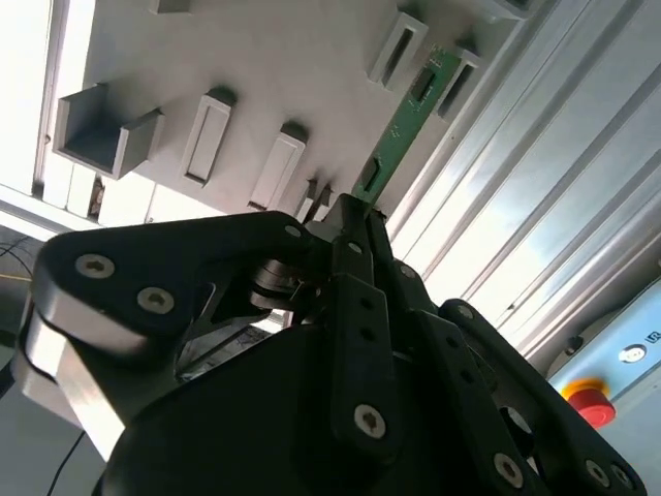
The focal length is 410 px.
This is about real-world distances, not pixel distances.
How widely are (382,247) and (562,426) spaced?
2.90 inches

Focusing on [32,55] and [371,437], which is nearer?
[371,437]

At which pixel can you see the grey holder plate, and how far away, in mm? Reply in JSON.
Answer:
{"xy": [290, 62], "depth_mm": 230}

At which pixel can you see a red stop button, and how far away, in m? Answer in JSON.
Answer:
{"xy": [588, 397], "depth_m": 0.295}

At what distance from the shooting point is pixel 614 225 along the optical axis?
0.917ft

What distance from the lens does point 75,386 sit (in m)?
0.071

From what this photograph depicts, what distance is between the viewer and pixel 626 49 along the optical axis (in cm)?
22.3

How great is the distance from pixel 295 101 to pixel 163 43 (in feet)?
0.262

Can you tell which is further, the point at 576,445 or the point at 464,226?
the point at 464,226

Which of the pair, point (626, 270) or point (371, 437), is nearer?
point (371, 437)

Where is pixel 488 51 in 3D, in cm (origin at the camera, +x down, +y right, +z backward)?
(-10.7, 8.8, -22.4)

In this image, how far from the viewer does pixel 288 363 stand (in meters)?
0.078

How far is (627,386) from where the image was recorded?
307 mm

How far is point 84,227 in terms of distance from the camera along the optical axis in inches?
12.02

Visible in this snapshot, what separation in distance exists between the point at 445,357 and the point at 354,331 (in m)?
0.022

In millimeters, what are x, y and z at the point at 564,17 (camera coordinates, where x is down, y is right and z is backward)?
(-122, 127, -217)

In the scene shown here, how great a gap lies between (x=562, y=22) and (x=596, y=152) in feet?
0.272

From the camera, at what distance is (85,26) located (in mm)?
232

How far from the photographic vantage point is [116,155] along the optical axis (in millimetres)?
224
